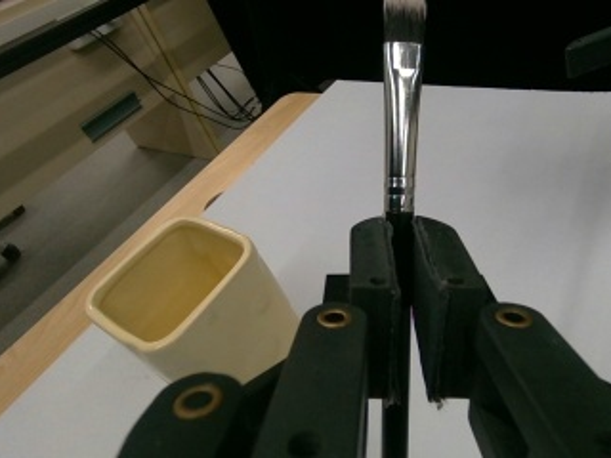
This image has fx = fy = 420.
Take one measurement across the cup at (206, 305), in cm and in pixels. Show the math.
Physical size ≈ 7.7 cm
Edges: (144, 360), (260, 258)
Size in the image = √((260 - 144)² + (360 - 258)²) = 154 px
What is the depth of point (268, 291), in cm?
24.8
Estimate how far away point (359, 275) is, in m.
0.082
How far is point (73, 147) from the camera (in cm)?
128.7
